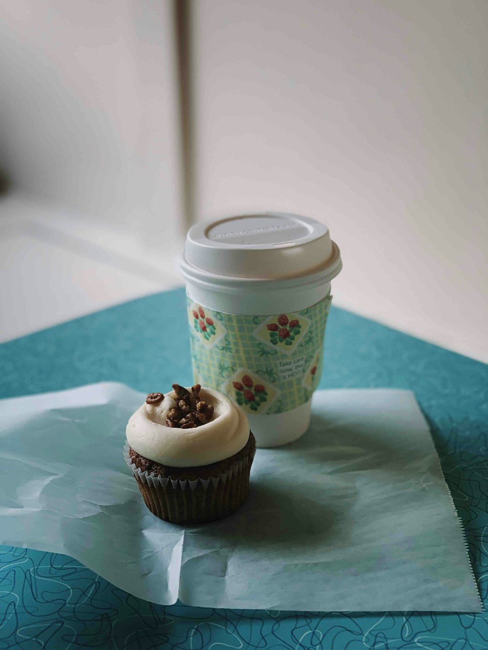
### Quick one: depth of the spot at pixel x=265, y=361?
The depth is 599 mm.

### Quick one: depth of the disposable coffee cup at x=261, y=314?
The depth is 583 mm.

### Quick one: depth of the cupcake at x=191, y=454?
The depth is 537 mm.

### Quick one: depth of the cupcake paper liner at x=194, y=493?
The depth is 546 mm.

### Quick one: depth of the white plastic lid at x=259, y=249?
The depth is 572 mm.

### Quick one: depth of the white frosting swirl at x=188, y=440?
The depth is 537 mm.

